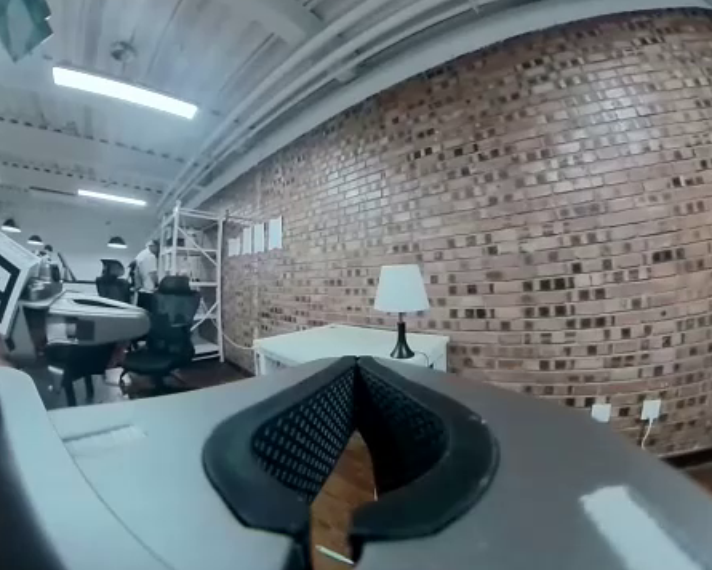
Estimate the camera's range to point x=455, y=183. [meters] 1.13 meters
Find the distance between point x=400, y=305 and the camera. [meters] 0.84 meters
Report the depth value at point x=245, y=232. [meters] 2.46 meters
